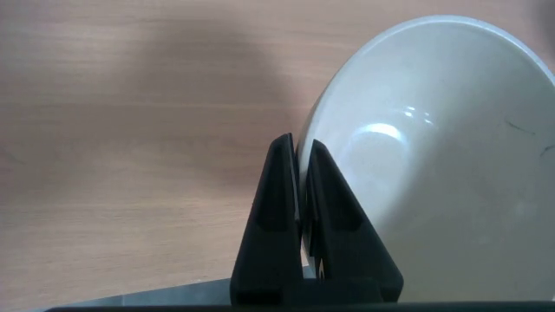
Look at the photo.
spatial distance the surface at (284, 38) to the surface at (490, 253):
26 cm.
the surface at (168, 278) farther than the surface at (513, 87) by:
10 cm.
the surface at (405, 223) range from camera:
18 cm.
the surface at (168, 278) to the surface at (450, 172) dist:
23 cm.
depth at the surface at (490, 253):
16 cm.
